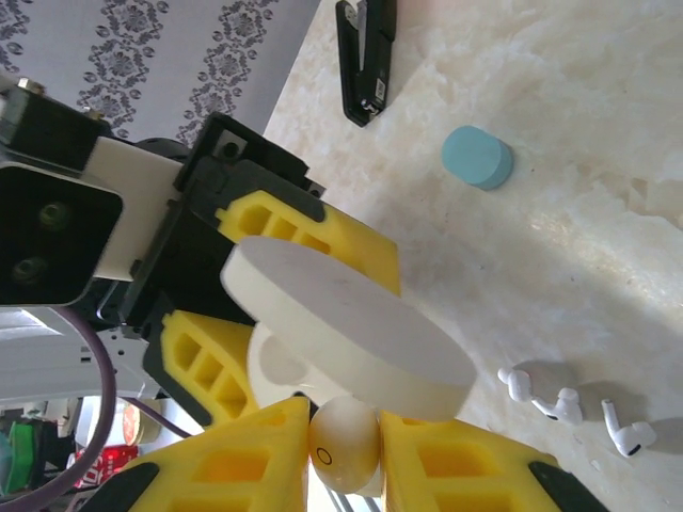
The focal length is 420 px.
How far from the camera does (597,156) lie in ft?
0.93

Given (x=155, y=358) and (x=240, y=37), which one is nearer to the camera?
(x=155, y=358)

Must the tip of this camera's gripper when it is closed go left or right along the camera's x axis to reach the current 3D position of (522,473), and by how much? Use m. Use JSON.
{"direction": "right", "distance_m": 0.026}

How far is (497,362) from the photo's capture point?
0.32 metres

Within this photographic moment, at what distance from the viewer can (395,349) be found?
0.08m

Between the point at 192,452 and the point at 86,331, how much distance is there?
7.67 inches

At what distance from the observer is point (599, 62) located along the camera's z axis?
0.29 metres

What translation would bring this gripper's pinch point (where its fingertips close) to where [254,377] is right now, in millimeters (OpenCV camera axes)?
(-25, -2, 26)

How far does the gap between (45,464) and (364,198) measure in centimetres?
303.4

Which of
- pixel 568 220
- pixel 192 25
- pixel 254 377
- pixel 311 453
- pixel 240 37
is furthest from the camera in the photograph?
pixel 240 37

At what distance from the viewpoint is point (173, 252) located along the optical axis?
152 mm

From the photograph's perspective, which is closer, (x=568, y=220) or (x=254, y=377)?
(x=254, y=377)

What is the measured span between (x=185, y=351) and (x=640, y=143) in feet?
0.97

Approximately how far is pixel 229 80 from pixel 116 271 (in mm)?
557

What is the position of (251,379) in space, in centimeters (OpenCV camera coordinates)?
(-2.6, 3.4, 12.0)

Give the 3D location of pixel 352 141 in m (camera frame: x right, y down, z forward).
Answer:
(0.013, -0.138, 0.486)

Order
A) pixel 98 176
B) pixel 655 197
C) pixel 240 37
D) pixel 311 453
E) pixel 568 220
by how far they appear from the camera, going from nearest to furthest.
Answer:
pixel 311 453, pixel 98 176, pixel 655 197, pixel 568 220, pixel 240 37

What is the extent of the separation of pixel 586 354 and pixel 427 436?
249 millimetres

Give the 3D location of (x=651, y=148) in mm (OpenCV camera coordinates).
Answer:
(195, -70, 261)

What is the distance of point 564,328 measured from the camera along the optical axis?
28.4 centimetres

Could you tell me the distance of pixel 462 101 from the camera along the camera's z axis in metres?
0.38

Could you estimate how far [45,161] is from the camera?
4.61 inches

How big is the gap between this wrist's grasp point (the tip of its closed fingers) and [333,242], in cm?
4.8

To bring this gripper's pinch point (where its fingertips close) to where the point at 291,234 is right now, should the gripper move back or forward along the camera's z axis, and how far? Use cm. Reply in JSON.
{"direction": "forward", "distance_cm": 3.6}

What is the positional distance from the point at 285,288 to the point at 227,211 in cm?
6.5

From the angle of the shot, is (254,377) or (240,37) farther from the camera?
(240,37)

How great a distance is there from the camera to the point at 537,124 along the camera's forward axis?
321 millimetres
